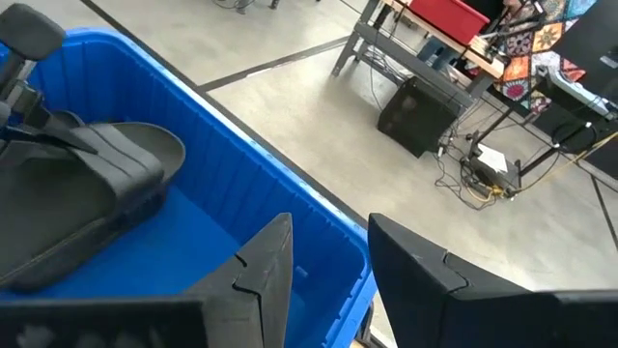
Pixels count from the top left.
What advance is still needed to bring the fingertips level with the black slide at <82, 191>? Reply in plain English.
The black slide at <82, 191> is 0.287 m ahead.

Does the end effector need a leftward or rightward shift to align with the black slide at <82, 191>? Reply in plain English.
That's left.

